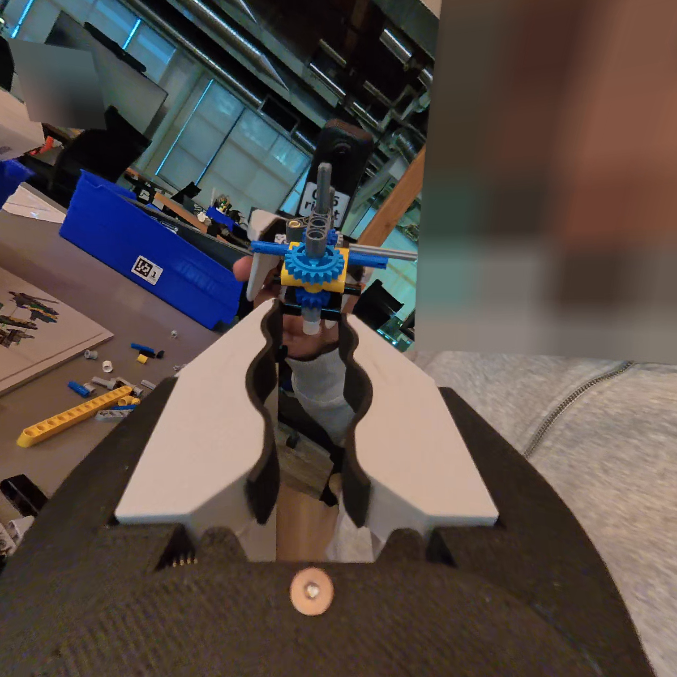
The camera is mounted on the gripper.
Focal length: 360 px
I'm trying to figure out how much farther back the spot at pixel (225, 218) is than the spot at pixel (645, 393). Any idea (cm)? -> roughly 217.0 cm
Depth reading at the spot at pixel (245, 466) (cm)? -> roughly 7.0 cm
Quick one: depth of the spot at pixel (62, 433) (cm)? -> roughly 21.1 cm
